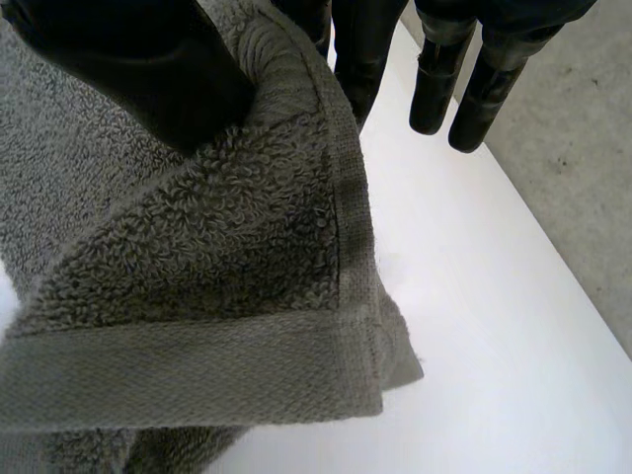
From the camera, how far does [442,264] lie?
0.428m

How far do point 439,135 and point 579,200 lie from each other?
0.232 m

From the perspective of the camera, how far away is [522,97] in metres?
0.613

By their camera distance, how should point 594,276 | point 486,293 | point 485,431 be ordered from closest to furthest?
point 485,431, point 486,293, point 594,276

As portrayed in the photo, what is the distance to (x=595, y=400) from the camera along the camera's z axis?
45.2cm

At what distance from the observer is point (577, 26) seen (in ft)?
1.808

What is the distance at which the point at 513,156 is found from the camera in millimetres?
635

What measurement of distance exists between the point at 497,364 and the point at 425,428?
0.426 ft

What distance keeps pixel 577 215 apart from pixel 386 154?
0.335 meters

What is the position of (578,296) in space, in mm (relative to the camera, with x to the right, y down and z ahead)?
(390, 92, 565)

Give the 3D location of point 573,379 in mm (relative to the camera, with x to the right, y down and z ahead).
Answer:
(304, 170, 449)

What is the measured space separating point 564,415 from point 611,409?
111mm

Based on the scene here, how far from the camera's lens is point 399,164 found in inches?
18.89

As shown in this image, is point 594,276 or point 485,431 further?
point 594,276

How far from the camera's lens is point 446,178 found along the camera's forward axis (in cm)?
52.5

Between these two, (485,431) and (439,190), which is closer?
(485,431)

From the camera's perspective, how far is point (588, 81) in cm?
55.2

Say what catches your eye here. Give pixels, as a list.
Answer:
- towel [198, 276]
